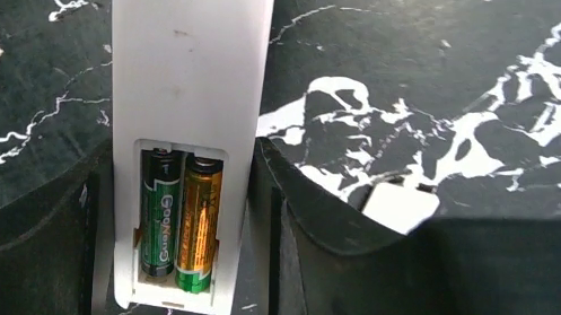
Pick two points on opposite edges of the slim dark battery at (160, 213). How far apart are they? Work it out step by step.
True size ≈ 1.0 cm
Edge pixels: (141, 212), (177, 214)
Apparent size = √((177 − 141)² + (214 − 212)²) = 36 px
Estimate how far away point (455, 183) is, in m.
0.179
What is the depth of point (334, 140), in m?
0.178
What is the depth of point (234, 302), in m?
0.229
